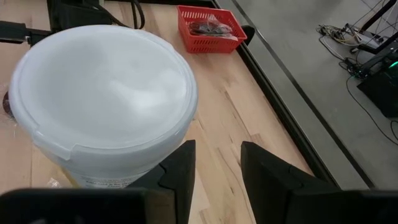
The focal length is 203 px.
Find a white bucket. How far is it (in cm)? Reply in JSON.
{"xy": [102, 93], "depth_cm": 12.1}
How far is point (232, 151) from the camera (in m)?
0.371
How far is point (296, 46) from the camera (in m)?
2.501
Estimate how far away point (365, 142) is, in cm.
186.5
